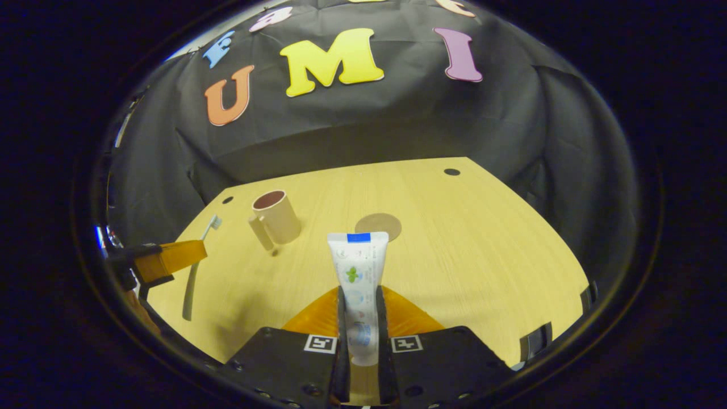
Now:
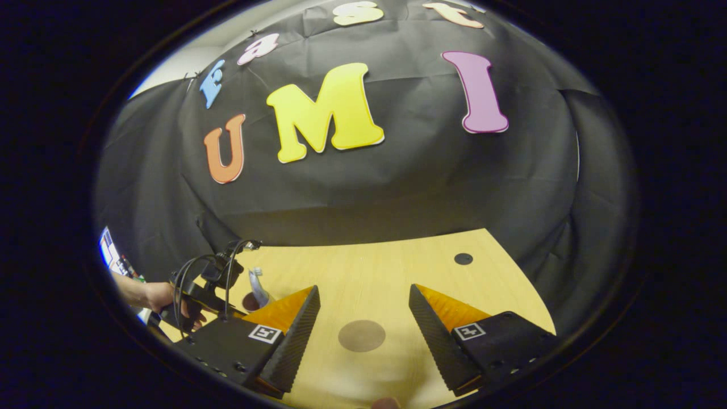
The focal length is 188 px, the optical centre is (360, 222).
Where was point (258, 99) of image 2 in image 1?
[269, 53]
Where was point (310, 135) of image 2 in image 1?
[320, 74]
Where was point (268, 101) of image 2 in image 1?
[281, 52]
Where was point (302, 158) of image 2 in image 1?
[310, 91]
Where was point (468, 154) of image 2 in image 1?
[450, 96]
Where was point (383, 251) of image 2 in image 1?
[380, 167]
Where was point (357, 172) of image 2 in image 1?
[358, 103]
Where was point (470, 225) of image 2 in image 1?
[453, 153]
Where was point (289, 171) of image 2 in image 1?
[296, 103]
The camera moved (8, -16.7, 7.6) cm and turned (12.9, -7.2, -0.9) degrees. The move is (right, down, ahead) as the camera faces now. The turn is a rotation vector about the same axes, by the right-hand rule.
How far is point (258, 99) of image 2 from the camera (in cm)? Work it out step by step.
Match in image 1: (269, 53)
Lens distortion: too large to triangulate
Estimated depth ≈ 48.0 cm
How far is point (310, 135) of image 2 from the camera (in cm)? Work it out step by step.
Match in image 1: (320, 74)
Lens distortion: too large to triangulate
Estimated depth ≈ 50.9 cm
